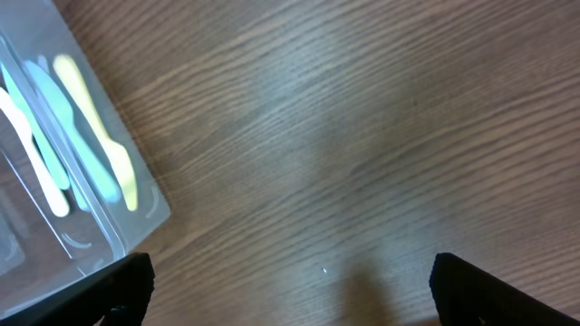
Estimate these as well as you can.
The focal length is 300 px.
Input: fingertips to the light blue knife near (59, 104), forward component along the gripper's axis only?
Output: ~23.7 cm.
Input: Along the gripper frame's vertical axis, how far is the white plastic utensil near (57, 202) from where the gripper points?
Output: Down by 11.3 cm.
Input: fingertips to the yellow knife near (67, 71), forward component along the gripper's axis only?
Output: ~23.6 cm.
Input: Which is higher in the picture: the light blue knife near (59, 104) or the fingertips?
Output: The light blue knife near (59, 104).
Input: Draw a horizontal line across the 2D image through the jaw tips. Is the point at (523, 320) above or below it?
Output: Below.
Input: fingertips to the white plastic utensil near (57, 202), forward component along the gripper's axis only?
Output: ~21.6 cm.
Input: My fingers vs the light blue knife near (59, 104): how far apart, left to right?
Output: Left by 24.7 cm.
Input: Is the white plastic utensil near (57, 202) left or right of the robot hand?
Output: Left.
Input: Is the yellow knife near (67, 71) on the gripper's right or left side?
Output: Left.
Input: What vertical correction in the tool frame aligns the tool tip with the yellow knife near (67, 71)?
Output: Up by 3.2 cm.
